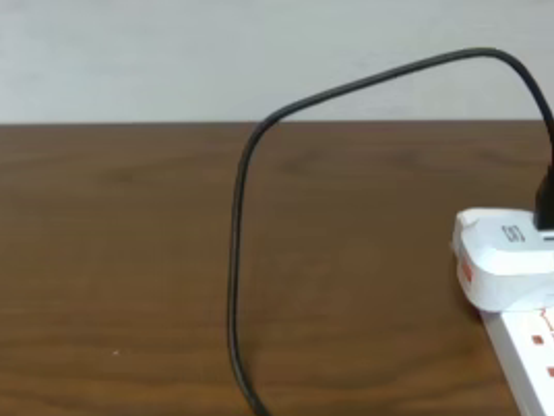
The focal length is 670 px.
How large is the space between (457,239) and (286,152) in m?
0.216

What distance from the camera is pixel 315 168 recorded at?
52.2 cm

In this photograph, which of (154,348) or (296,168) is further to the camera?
(296,168)

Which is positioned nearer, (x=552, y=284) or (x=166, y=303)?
(x=552, y=284)

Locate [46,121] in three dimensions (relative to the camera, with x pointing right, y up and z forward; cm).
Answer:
(-20.8, 7.9, 62.8)

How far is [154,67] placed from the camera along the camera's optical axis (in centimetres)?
60.4

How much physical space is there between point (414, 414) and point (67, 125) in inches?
17.10

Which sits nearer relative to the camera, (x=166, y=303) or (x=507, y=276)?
(x=507, y=276)

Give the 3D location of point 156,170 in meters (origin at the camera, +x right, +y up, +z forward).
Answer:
(-0.092, 0.029, 0.530)

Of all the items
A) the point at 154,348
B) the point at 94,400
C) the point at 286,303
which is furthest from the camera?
the point at 286,303

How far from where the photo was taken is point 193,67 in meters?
0.603

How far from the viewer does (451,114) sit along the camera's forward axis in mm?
623

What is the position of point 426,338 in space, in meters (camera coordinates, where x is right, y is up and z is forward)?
(0.079, -0.069, 0.348)

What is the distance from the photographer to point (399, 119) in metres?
0.624

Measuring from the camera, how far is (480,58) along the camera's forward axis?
59.8 centimetres

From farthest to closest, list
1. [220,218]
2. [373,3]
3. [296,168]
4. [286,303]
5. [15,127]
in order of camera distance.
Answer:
[15,127]
[373,3]
[296,168]
[220,218]
[286,303]

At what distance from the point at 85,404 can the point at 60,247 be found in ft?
0.478

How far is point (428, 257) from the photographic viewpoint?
41.1 centimetres

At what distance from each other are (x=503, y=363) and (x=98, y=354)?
0.675ft

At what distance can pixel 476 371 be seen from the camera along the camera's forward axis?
0.325 m

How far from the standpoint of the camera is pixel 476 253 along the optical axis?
338 millimetres

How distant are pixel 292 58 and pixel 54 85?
0.213 meters

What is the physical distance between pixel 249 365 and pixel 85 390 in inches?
3.12
